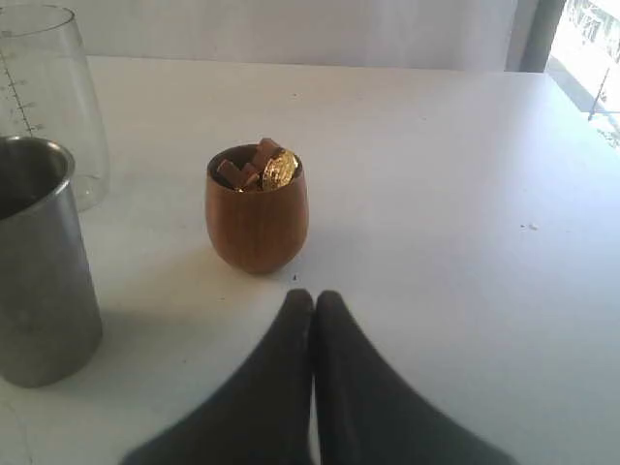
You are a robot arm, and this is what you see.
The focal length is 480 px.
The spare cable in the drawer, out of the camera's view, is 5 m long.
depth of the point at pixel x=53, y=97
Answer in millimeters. ~360 mm
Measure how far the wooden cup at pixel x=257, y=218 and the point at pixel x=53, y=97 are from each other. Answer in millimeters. ~188 mm
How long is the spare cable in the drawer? The spare cable in the drawer is 5 m long.
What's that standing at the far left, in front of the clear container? A metal cup
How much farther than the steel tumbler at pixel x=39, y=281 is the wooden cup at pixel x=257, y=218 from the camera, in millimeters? ~69 mm
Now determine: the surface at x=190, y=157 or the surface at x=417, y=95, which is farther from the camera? the surface at x=417, y=95
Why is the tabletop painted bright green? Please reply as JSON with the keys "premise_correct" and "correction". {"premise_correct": false, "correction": "The tabletop is white, not bright green."}
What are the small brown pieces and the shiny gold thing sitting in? A brown, rounded cup
